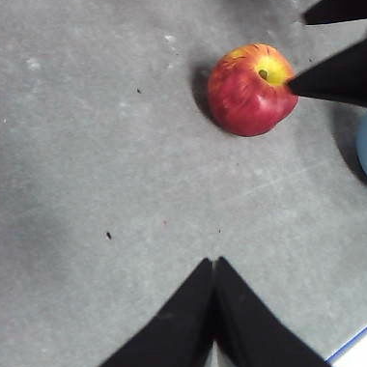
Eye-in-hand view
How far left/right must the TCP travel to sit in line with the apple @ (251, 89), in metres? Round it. right: 0.03 metres
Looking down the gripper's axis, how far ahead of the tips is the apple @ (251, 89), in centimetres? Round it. 25 centimetres
